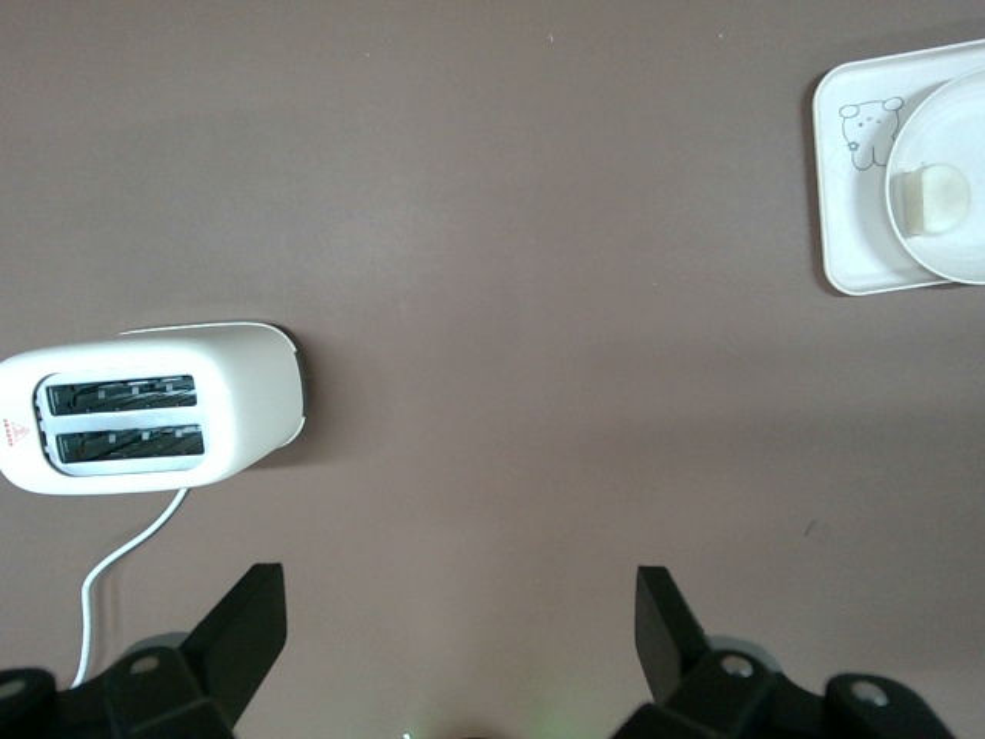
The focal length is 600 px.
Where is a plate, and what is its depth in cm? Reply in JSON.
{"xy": [950, 231], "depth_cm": 58.9}
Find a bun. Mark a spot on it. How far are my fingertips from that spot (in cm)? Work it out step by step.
Where the fingertips would meet: at (459, 601), depth ≈ 16.4 cm
Bun: at (934, 199), depth ≈ 58.4 cm
Forward = object depth - fingertip depth = 58.4 - 16.4 = 42.0 cm
Right of the fingertips ≈ 44.3 cm
Down from the fingertips ≈ -23.7 cm
Straight-line distance = sqrt(forward^2 + right^2 + down^2) = sqrt(42.0^2 + 44.3^2 + (-23.7)^2) = 65.5 cm
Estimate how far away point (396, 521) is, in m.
0.67
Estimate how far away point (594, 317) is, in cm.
62.1
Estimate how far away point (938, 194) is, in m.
0.58
